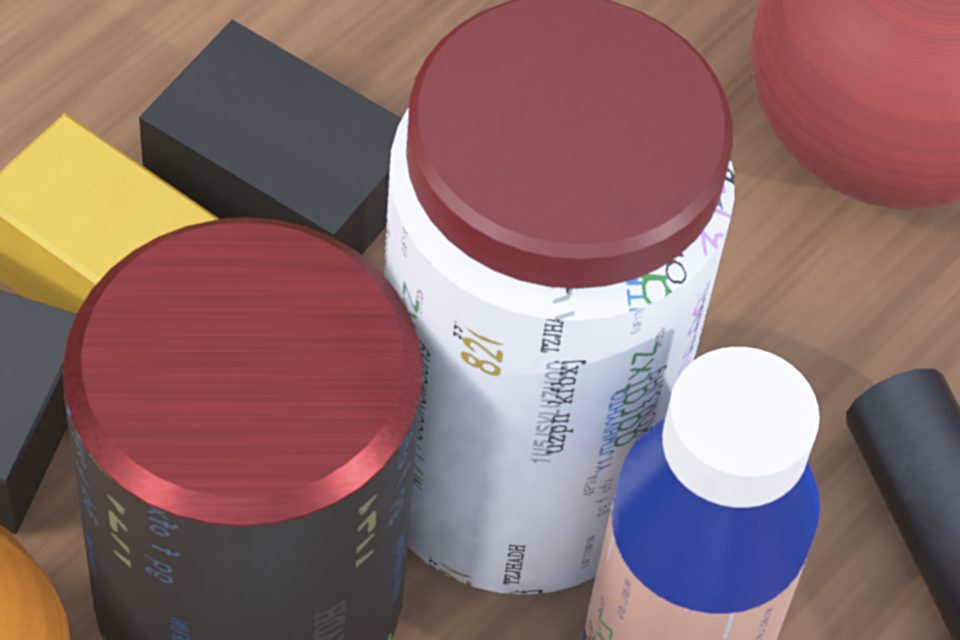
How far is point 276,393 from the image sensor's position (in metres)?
0.53

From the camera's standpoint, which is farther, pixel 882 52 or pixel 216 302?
pixel 882 52

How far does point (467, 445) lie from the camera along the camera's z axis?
1.887 feet

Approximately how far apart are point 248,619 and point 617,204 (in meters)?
0.12

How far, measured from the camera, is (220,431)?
1.734 feet

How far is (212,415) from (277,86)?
0.17 meters

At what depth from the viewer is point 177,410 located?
530mm

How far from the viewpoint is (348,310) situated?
1.790 feet

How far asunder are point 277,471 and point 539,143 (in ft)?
0.28

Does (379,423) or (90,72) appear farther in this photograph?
(90,72)

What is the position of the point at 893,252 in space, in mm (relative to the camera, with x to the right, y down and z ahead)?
(110, -18, 696)

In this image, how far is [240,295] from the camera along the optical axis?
0.55 m

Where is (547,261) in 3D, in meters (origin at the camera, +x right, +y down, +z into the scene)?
(0.013, -0.011, 0.512)

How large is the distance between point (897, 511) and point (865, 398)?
0.096ft

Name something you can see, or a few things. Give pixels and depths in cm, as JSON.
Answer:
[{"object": "bottle", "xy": [712, 508], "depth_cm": 53.4}, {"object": "block", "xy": [272, 140], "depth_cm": 67.1}]

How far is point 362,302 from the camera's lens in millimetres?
547

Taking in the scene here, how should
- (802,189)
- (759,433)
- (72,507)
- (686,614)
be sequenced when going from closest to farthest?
(759,433), (686,614), (72,507), (802,189)

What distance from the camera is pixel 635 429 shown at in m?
0.57
